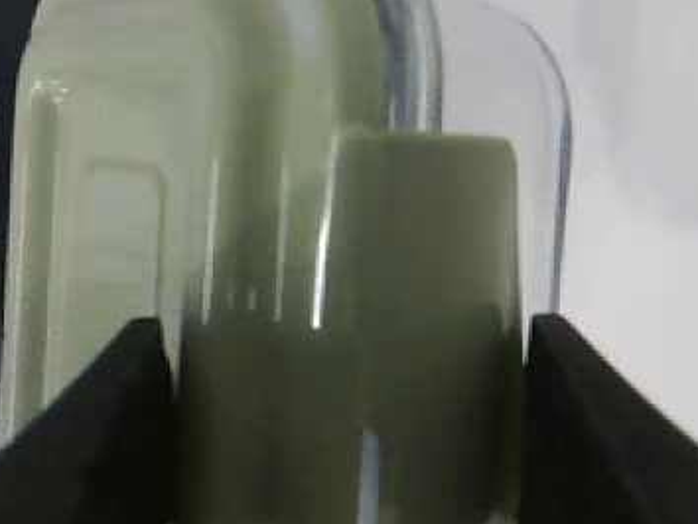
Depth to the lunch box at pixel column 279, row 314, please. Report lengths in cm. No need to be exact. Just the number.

10

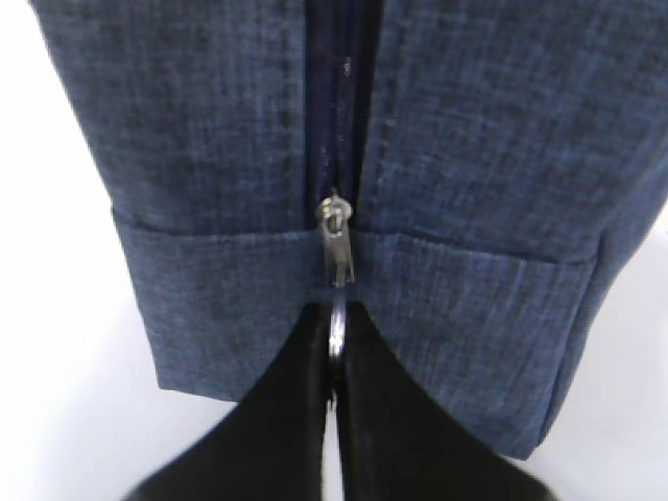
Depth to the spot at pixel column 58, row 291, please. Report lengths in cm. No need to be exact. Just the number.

24

